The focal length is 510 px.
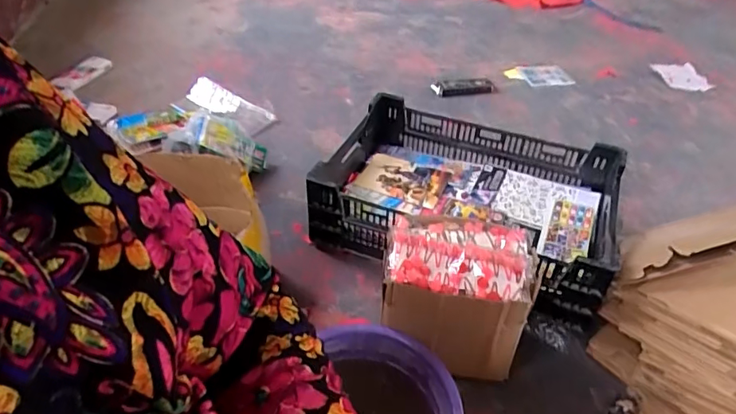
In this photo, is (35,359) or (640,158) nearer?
(35,359)

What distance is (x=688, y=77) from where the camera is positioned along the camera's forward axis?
176.6 centimetres

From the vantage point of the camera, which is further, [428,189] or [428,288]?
[428,189]

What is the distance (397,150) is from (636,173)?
26.40 inches

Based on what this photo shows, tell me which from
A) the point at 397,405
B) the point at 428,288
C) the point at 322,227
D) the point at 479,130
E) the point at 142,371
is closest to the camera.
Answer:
the point at 142,371

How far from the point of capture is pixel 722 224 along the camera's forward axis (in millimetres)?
886

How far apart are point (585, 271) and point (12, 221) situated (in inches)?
34.53

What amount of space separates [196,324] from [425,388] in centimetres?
63.7

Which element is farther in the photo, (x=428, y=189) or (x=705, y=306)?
(x=428, y=189)

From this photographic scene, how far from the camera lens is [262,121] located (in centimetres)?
158.2

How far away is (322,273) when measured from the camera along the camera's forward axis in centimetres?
108.3

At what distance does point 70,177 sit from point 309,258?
96.4cm

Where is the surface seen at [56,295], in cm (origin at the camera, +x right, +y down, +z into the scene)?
(-10.5, 3.0, 17.0)

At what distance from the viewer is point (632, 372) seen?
868 millimetres

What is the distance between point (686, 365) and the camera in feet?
2.645

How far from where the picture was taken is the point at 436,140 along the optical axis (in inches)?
49.73

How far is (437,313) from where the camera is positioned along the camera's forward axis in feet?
2.622

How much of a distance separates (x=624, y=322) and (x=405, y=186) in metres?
0.535

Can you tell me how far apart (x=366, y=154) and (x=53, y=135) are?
1196 millimetres

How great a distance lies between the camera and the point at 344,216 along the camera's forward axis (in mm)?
1065

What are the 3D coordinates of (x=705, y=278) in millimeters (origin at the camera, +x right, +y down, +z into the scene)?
(573, 121, 859)

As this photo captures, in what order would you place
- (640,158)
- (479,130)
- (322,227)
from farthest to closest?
(640,158) → (479,130) → (322,227)

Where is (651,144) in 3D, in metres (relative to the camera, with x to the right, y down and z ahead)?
(0.821, -0.181, 1.463)
